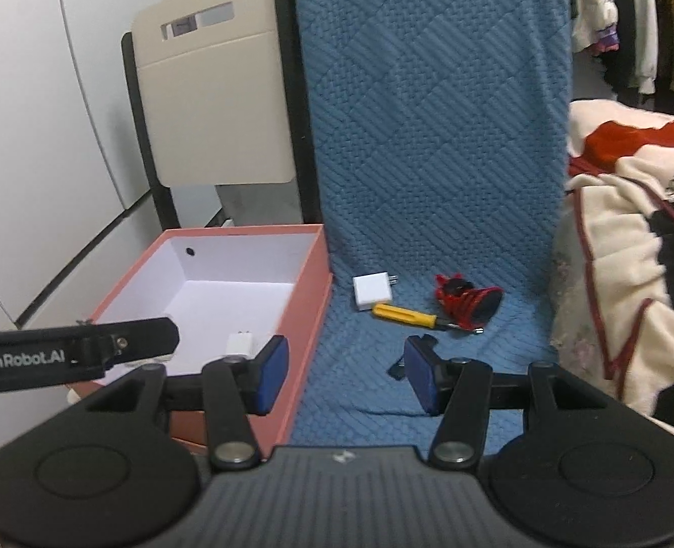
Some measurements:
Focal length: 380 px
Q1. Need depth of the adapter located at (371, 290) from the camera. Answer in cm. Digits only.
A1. 57.9

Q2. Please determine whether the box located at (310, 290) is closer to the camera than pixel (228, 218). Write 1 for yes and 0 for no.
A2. 1

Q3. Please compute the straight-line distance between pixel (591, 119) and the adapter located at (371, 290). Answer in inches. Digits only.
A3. 19.5

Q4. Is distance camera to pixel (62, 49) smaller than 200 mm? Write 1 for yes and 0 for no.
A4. 0

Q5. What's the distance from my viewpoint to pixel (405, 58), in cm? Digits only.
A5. 41.9

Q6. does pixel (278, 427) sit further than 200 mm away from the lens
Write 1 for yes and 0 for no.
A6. 1

